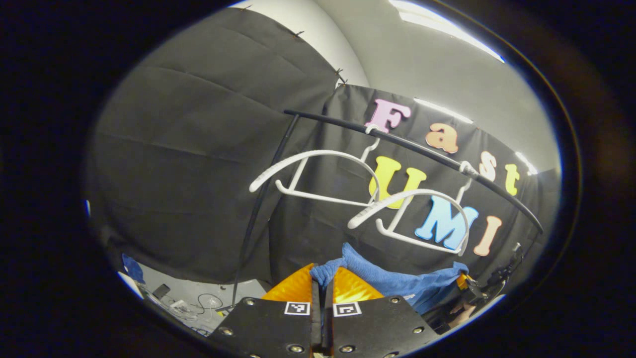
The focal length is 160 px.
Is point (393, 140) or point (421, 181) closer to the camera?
point (393, 140)

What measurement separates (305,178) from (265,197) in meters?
0.291

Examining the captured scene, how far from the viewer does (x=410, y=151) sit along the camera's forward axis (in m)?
0.906

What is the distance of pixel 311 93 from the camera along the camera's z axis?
975mm

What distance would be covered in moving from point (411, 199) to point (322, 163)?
0.614m

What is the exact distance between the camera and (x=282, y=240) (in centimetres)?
99.4

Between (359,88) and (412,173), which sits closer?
(412,173)

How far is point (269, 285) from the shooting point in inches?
40.91

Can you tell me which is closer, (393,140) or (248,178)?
(393,140)

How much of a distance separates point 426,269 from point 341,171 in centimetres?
90.3

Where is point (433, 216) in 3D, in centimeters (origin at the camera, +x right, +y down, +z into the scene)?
(66.5, 22.5, 72.2)

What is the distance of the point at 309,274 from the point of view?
0.368 feet

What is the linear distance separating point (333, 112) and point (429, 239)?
3.817 feet

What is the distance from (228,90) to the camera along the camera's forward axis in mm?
548

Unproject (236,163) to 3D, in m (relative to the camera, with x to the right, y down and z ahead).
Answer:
(-0.438, -0.115, 0.764)

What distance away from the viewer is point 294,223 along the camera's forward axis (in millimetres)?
981

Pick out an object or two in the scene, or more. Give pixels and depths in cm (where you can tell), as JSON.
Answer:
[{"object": "blue scrap", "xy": [133, 268]}, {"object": "blue ribbed garment", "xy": [397, 278]}, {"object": "black rail", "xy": [397, 141], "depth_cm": 29.2}]

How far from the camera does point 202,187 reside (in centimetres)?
64.6
